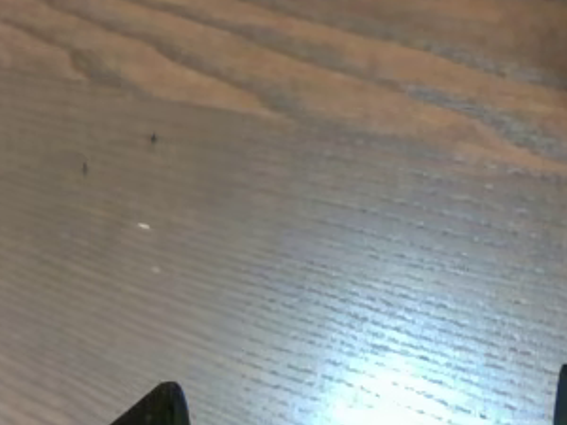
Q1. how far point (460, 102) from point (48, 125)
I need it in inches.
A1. Close to 7.0 inches.

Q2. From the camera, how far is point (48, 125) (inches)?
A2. Approximately 10.9 inches.

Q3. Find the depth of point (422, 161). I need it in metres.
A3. Somewhere near 0.199 metres.

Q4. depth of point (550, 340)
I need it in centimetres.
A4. Depth: 18.4 centimetres.

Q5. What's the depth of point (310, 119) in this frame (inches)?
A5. The camera is 8.5 inches from point (310, 119).

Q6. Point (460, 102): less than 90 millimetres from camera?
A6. Nope

